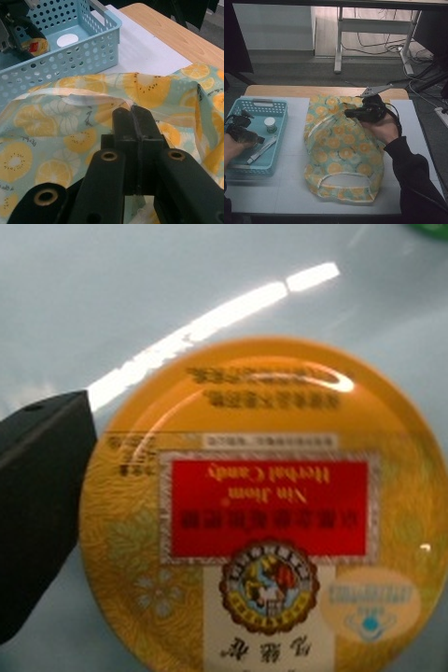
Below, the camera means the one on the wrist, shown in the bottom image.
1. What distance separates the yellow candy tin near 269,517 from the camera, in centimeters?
7.7 centimeters
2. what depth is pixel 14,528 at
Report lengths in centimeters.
6.8 centimeters
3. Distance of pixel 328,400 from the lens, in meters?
0.076 meters
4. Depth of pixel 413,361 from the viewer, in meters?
0.100 meters
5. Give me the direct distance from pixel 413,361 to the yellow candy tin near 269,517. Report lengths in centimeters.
5.6 centimeters
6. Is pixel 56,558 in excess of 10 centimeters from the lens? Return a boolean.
False
